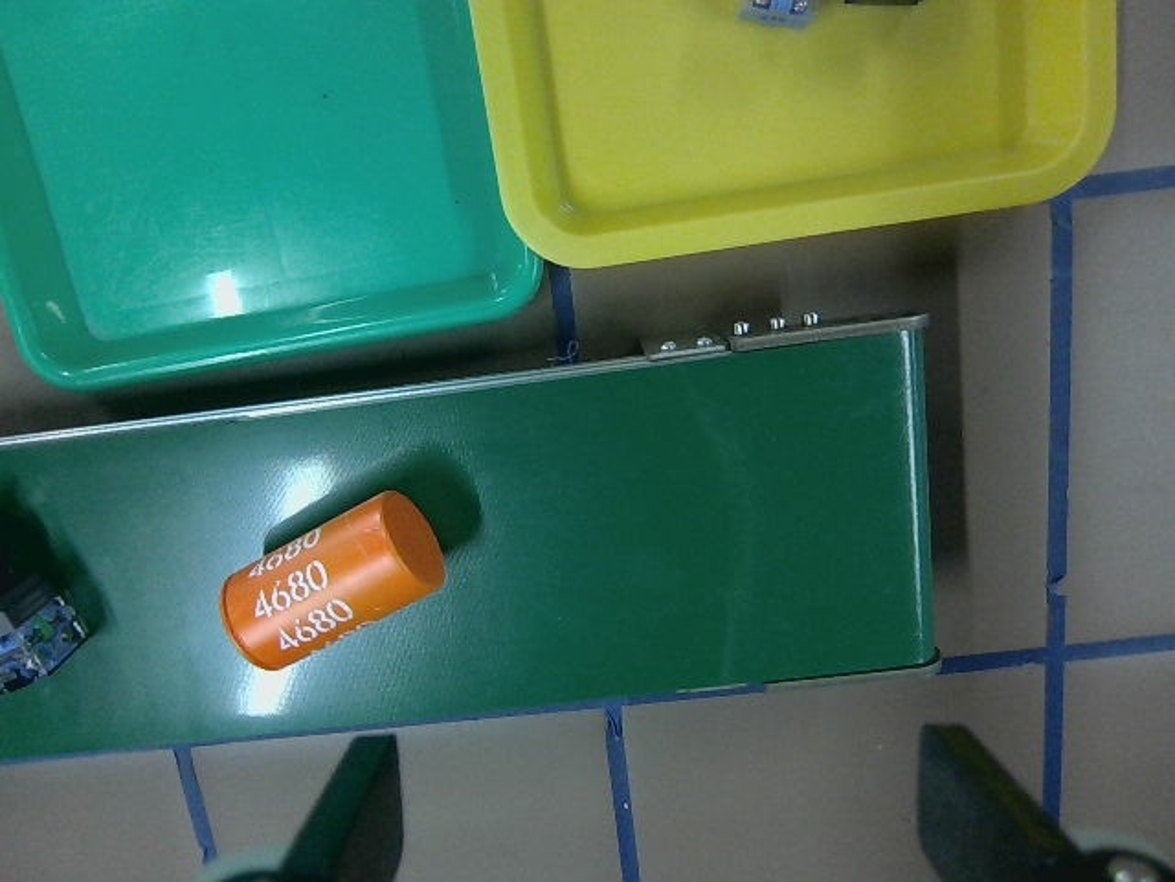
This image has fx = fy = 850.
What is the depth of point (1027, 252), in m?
0.401
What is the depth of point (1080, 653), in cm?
45.3
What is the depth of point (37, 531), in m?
0.377
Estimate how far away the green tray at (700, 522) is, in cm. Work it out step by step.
Actual size: about 37.7 cm
Edges: (76, 586), (926, 491)
Size in pixels = sqrt((926 - 76)^2 + (586 - 491)^2) = 855 px
Distance = focal length * actual size / size in pixels = 850 * 37.7 / 855 = 37.5 cm
